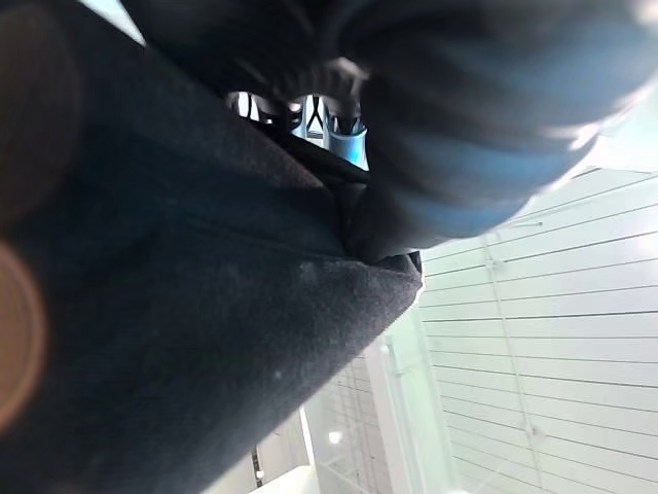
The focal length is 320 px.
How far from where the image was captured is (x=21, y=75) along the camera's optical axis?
5.8 cm

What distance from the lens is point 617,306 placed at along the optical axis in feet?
4.879

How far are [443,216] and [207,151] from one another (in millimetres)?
59

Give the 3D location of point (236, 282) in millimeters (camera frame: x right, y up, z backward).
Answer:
(-24, -4, -77)

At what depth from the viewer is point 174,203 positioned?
72 millimetres

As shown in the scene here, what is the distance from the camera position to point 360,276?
0.287ft

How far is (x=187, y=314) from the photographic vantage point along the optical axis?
0.070m

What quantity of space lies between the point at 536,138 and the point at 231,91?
0.077m

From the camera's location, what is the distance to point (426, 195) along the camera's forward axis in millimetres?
77

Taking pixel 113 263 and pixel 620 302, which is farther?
pixel 620 302

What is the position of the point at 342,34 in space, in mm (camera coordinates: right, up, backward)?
(1, 47, -65)

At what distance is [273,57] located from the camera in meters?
0.079

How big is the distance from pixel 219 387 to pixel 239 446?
0.014m

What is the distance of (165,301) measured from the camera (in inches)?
2.70

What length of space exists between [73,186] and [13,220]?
11 mm

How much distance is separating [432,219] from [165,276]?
6.4cm

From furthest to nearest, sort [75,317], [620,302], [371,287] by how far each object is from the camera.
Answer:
[620,302] > [371,287] > [75,317]

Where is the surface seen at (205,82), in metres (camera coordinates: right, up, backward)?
(-0.035, 0.049, -0.086)

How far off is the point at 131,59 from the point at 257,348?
0.067 m

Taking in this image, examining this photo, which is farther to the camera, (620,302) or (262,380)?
(620,302)

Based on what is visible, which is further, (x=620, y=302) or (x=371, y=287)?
(x=620, y=302)

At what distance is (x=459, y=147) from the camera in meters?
0.067

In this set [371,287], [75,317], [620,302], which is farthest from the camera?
[620,302]
